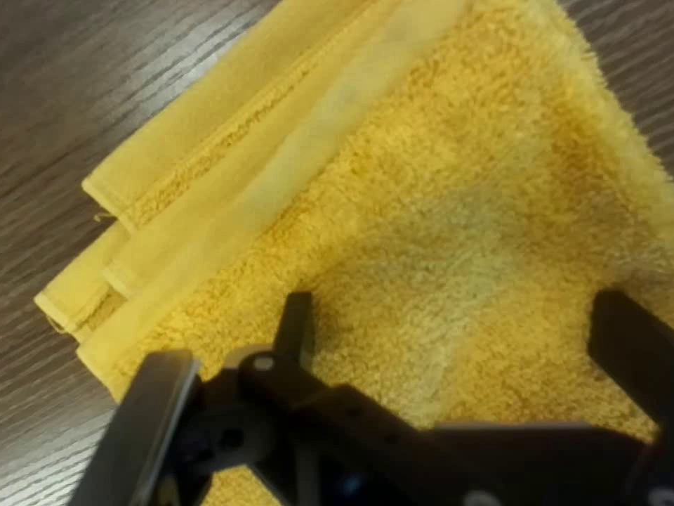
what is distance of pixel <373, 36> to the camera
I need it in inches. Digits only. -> 5.5
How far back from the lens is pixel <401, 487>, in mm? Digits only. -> 71
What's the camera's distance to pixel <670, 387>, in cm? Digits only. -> 11.5
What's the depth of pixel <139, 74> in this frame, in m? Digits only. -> 0.177
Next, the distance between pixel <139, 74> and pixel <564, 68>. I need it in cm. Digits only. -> 13.4
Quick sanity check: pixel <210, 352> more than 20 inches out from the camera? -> nope
